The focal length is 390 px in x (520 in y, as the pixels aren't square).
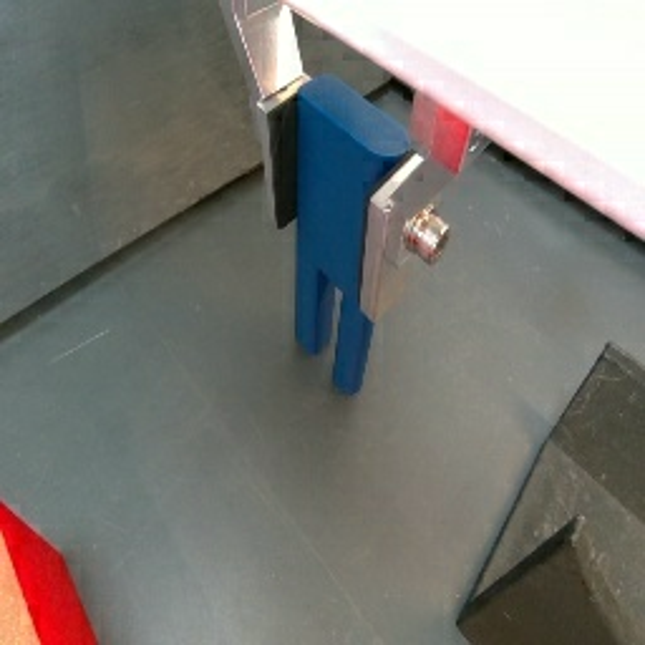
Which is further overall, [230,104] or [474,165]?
[474,165]

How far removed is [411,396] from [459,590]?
0.214ft

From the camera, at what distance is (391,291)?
13.2 centimetres

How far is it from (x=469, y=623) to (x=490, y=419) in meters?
0.074

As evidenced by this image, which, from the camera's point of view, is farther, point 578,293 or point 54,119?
point 578,293

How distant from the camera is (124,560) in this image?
5.83 inches

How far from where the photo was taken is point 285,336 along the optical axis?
20.4 centimetres

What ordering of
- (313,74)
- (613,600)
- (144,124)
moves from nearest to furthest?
(613,600) < (144,124) < (313,74)

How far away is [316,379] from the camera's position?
0.193 metres

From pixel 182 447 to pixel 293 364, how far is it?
5.9cm

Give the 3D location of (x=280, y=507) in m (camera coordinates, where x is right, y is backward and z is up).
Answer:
(-0.014, -0.161, -0.057)

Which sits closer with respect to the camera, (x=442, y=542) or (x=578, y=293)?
(x=442, y=542)

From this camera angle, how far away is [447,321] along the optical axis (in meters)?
0.215

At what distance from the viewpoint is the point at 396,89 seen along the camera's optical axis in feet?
1.096

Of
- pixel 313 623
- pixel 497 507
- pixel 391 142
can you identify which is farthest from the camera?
pixel 497 507

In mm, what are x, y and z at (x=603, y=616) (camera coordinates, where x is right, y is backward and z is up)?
(66, -89, -50)

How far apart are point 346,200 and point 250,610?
115 mm

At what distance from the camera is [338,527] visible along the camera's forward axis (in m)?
0.159

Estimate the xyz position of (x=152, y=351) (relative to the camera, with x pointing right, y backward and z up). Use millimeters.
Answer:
(-81, -195, -11)

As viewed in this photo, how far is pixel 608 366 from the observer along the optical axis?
16.5cm

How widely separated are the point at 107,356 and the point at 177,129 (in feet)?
0.353

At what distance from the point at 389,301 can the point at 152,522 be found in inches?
4.46

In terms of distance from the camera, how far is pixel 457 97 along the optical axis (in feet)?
0.241
